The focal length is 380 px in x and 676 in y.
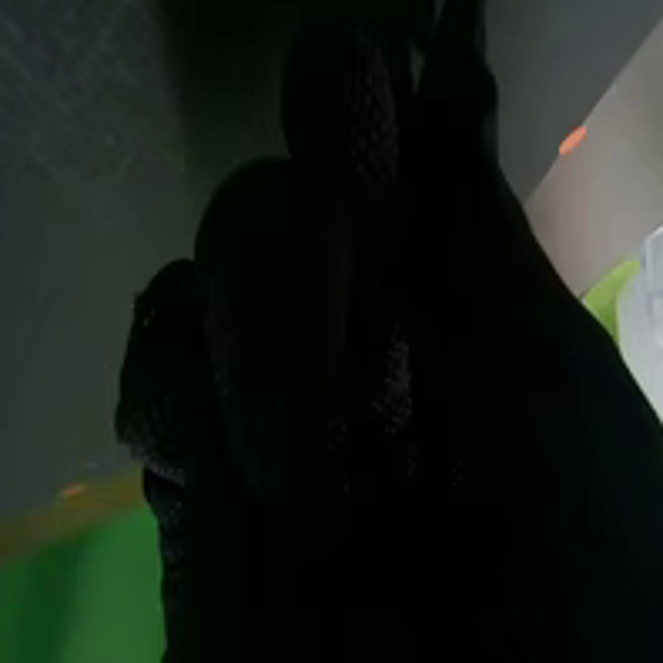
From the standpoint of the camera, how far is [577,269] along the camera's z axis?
36.2 centimetres

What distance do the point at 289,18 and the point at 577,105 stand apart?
0.146 meters

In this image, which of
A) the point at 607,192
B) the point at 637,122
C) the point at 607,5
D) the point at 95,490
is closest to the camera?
the point at 607,5

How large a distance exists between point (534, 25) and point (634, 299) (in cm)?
296.1

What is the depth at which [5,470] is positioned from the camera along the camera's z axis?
23.7cm

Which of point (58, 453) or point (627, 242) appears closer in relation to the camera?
point (58, 453)

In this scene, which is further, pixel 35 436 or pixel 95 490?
pixel 95 490

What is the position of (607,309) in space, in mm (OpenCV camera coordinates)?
(1853, -83, 2437)

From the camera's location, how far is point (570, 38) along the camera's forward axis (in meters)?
0.141

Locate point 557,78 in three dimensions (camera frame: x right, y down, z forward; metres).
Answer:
(0.095, -0.060, 0.155)

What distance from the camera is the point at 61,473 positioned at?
0.275m

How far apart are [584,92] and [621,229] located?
211 mm

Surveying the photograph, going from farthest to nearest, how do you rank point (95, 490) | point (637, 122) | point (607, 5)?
point (95, 490), point (637, 122), point (607, 5)

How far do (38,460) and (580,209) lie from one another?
37.2 cm

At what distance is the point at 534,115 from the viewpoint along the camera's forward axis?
166 mm

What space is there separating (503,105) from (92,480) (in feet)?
1.076

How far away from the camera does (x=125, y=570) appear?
45.1cm

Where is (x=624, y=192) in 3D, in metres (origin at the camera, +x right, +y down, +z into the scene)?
(0.213, -0.057, 0.264)

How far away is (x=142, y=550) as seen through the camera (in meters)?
0.456

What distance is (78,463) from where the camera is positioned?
0.273m

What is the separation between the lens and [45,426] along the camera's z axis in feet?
0.711

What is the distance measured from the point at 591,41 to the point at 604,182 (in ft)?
0.400

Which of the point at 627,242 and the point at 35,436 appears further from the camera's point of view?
the point at 627,242
